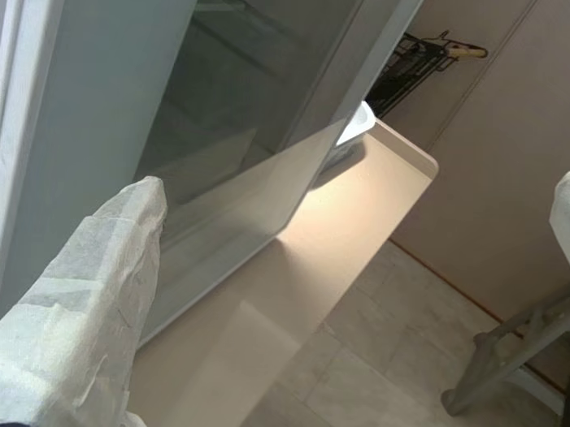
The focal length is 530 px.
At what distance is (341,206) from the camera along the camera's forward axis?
69.4cm

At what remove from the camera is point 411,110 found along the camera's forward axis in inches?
69.85

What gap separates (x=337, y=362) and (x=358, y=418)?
18.9 centimetres

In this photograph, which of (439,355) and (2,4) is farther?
(439,355)

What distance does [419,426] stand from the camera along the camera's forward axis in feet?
5.18

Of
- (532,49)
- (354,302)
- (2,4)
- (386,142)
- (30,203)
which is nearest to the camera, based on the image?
(2,4)

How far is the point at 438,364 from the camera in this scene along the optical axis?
1.81m

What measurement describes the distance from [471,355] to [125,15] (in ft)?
6.51

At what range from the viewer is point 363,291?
190.2cm

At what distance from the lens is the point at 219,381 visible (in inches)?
16.25

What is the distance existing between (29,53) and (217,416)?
31.4 cm

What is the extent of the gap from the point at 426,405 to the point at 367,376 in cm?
21.7

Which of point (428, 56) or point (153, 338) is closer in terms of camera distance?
point (153, 338)

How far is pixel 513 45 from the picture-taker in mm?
1557

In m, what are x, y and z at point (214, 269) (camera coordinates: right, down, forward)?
(-0.061, 0.048, 0.463)

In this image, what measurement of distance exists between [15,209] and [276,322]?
340 mm

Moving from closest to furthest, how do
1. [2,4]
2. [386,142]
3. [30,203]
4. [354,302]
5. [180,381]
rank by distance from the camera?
[2,4] < [30,203] < [180,381] < [386,142] < [354,302]

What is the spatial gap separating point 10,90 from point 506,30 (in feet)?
5.48

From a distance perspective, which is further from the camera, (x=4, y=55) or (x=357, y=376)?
(x=357, y=376)

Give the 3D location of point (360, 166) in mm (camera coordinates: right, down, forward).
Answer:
(117, -72, 804)

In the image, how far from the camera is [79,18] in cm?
14.4

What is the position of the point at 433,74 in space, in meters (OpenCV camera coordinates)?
(0.484, -0.453, 1.687)

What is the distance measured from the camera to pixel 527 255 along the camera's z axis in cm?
178.2
